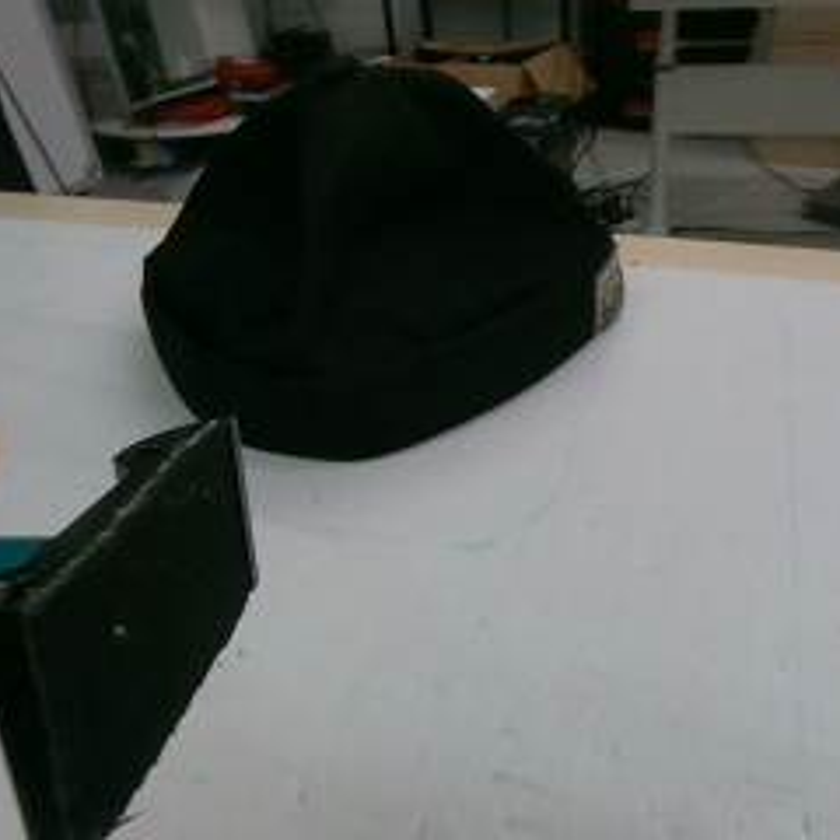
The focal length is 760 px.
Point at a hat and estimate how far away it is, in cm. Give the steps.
Pixel: (386, 271)
Endpoints: (187, 398), (528, 148)
Span in pixels = sqrt((528 - 187)**2 + (398 - 148)**2) = 423 px
True span ~ 16.1 cm
Distance = focal length * true span / span in pixels = 760 * 16.1 / 423 = 28.9 cm
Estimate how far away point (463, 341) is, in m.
0.257
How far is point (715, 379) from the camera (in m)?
0.290
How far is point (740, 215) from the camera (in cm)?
218.6
